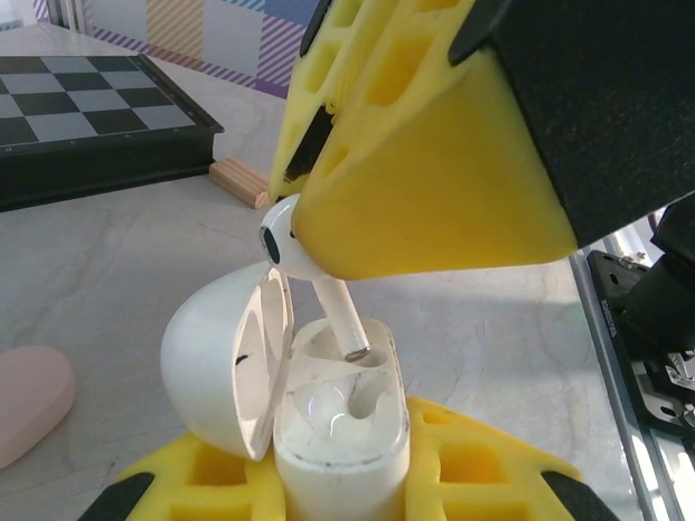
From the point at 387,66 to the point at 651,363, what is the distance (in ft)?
1.215

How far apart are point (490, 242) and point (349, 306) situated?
3.0 centimetres

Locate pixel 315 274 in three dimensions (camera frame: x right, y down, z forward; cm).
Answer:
(-0.6, 0.2, 7.6)

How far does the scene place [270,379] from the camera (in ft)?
0.232

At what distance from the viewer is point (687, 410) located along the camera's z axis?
0.308 metres

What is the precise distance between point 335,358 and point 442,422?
22mm

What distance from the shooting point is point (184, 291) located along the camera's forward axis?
0.293 m

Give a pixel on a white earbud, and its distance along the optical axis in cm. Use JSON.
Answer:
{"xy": [284, 239], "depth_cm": 7.2}

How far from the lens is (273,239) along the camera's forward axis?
7.2 centimetres

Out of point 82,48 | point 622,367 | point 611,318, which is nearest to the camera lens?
point 622,367

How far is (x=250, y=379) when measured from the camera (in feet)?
0.210

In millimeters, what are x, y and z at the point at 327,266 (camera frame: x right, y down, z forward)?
(-3, 1, 72)

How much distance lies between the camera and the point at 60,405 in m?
0.204

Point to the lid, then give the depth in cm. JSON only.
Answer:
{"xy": [221, 365], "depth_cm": 5.6}

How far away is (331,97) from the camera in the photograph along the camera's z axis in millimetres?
76

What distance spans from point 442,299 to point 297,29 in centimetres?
45.0

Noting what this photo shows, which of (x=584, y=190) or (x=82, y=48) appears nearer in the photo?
(x=584, y=190)

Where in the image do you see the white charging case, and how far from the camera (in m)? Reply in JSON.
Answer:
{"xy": [339, 461], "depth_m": 0.056}

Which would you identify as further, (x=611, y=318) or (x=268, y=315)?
(x=611, y=318)

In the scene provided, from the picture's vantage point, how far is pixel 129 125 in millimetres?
357
